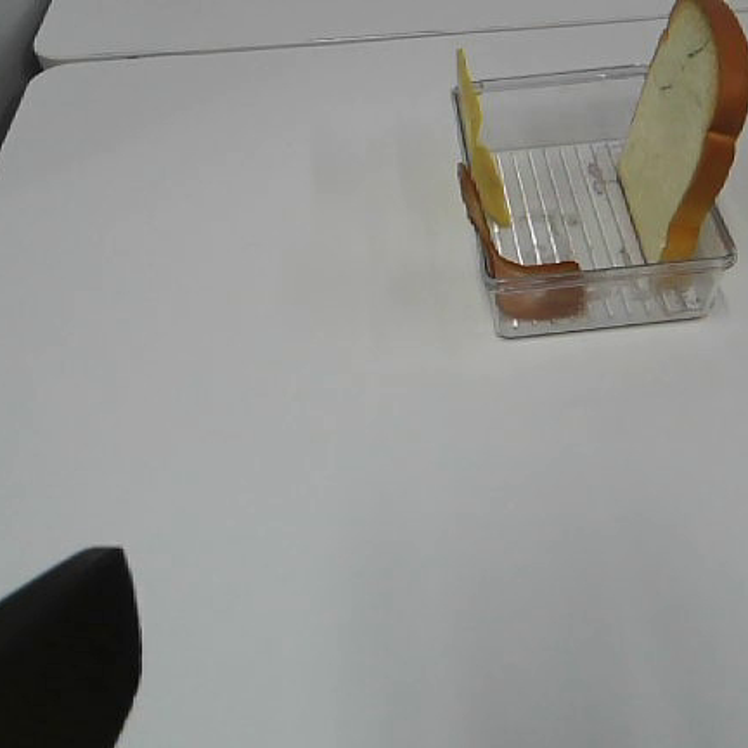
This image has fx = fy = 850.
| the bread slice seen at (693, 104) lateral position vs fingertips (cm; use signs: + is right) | +11.9 |
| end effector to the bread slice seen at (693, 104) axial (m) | 0.363 |
